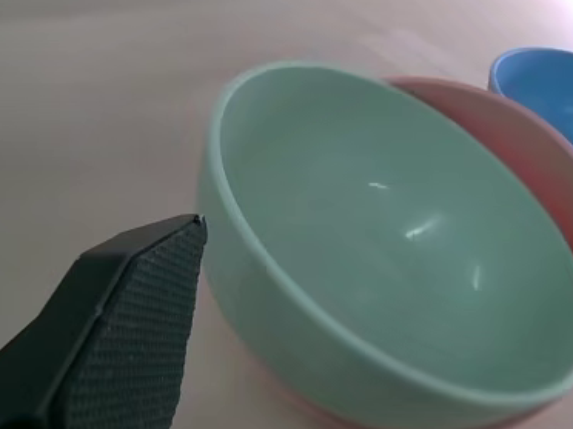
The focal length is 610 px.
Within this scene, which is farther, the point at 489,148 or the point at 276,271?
the point at 489,148

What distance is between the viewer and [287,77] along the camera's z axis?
8.21 inches

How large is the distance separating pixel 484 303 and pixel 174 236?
0.156 metres

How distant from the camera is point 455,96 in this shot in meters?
0.239

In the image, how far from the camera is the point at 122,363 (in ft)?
0.238

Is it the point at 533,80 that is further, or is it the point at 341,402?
the point at 533,80

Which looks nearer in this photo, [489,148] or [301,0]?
[489,148]

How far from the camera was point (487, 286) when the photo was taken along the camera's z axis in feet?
0.722

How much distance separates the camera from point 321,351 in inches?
5.61

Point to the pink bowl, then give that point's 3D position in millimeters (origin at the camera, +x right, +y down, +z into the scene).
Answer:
(569, 202), at (108, -4, 223)

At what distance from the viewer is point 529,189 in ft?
0.740

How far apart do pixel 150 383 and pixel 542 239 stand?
17.3cm

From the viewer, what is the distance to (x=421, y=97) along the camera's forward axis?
0.238 m

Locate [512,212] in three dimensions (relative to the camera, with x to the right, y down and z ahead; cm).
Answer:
(8.6, 0.0, 22.5)

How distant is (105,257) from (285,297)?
0.066 m

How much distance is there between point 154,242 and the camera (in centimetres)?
8.6

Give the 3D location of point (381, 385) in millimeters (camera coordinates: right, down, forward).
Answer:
(22, 39, 141)
